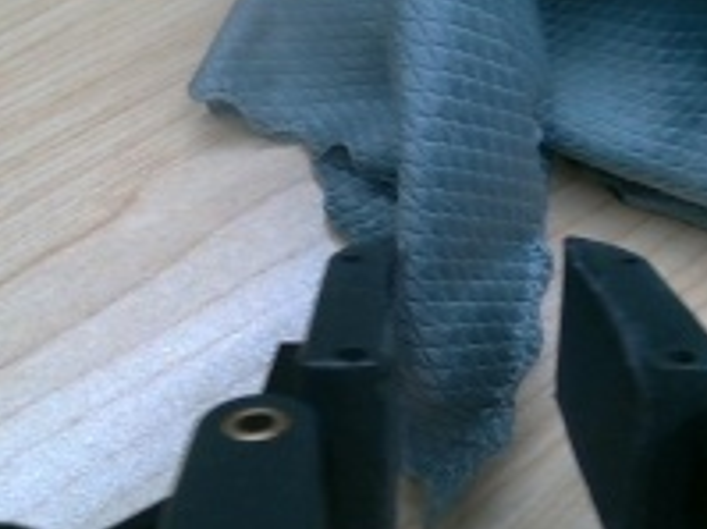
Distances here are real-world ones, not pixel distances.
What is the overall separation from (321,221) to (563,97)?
5.2 cm

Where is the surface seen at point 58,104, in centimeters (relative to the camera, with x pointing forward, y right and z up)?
(15.9, -5.9, 3.2)

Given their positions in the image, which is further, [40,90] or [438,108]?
[40,90]

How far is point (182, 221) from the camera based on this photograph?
146 millimetres

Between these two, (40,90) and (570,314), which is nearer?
(570,314)

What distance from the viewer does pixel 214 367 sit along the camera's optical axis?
0.132 meters

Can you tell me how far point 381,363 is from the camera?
0.073 m

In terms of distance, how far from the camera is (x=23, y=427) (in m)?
0.128

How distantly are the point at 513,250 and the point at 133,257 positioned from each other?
7.1 cm

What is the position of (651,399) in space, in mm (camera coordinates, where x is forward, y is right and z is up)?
(71, 28, -13)

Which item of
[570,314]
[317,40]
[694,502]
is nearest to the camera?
[694,502]

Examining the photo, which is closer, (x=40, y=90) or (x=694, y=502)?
(x=694, y=502)

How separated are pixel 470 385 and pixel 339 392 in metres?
0.034

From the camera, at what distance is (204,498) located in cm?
6.2

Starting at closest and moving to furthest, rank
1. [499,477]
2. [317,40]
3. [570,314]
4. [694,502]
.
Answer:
[694,502], [570,314], [499,477], [317,40]

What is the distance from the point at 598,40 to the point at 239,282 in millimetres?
81

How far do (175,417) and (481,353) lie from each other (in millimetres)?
54

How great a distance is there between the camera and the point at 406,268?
0.098 meters

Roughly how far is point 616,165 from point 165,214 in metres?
0.084

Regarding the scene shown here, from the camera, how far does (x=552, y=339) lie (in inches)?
4.66

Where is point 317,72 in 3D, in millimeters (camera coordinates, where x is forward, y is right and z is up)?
(147, -6, 36)

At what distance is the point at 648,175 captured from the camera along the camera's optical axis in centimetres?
13.6

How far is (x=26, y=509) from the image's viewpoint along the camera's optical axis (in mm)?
121
